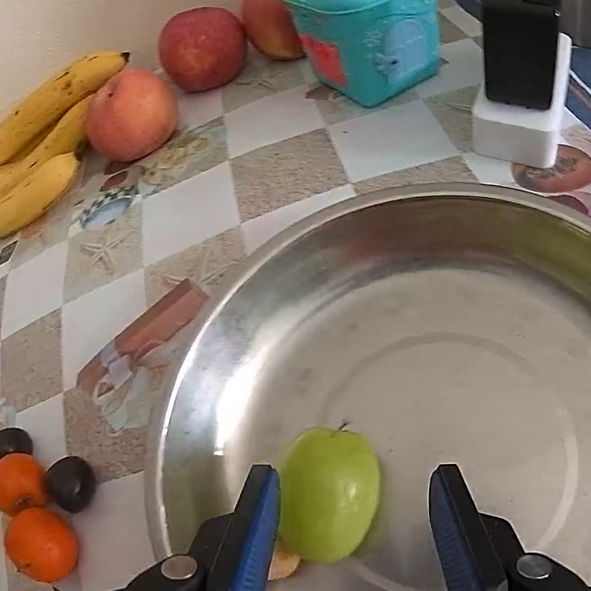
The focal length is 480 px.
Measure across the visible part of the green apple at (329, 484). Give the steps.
Real span ≈ 4.9 cm
Opposite edges: (327, 562), (331, 430)
Span in pixels = √((331 - 327)² + (562 - 430)²) = 132 px
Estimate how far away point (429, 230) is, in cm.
21.5
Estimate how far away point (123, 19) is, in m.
0.325
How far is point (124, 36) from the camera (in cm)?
34.0
